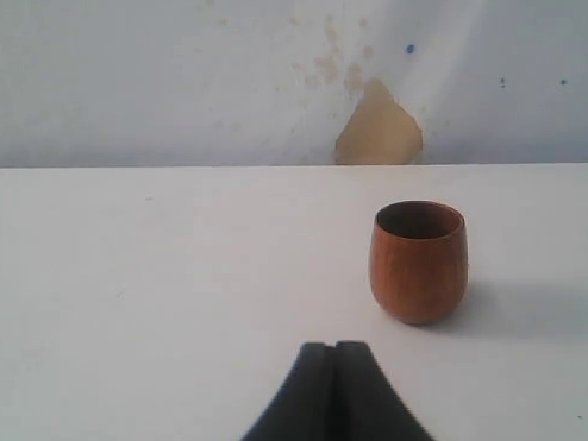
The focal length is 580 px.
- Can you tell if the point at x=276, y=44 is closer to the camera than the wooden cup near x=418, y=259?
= no
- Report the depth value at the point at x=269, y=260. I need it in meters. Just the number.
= 0.537
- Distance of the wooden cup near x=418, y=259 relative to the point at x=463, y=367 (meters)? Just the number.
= 0.079
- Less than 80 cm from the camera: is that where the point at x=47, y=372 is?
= yes
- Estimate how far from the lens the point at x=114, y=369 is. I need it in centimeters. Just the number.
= 41.4
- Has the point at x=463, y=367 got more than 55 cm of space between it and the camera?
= no
